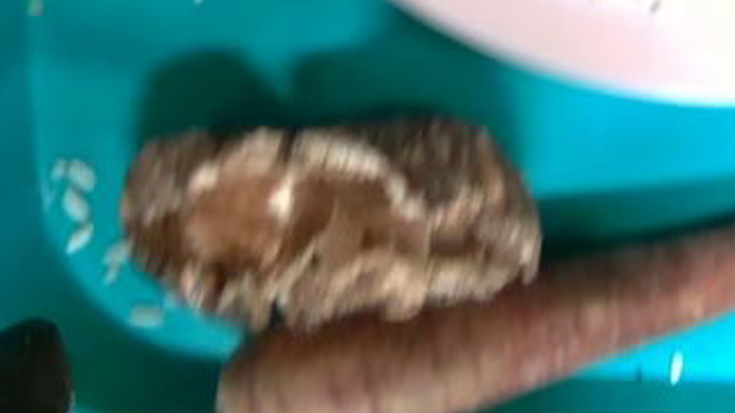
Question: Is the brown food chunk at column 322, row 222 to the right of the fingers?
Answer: no

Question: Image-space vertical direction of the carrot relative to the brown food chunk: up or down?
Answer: down

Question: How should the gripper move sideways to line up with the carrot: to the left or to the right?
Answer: left

